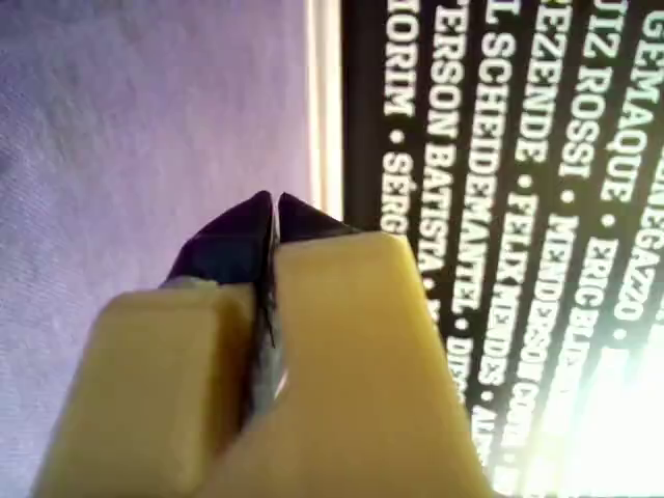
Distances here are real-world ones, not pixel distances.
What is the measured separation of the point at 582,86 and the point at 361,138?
21.3 cm

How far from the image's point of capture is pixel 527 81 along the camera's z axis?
50.6cm

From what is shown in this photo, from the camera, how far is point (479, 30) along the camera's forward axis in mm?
497

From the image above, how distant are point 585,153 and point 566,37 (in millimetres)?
104

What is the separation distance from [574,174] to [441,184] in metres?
0.13

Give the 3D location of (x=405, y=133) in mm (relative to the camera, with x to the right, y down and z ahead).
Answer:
(68, -139, 569)

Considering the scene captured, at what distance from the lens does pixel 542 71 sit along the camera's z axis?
497 mm

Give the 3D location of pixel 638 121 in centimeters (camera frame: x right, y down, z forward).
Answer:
(26.4, -13.1, 49.1)

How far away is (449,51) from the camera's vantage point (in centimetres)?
51.5

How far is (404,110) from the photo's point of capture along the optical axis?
21.93 inches

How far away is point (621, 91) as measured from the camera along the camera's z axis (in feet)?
1.59

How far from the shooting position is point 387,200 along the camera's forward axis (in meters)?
0.61

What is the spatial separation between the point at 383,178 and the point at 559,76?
19.6 cm

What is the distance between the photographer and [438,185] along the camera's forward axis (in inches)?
23.07

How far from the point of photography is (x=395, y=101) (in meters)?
0.56

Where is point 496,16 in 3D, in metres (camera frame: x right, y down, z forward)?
(0.138, -0.222, 0.487)

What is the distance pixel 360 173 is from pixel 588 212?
0.23 meters

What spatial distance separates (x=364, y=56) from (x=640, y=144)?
0.26 metres
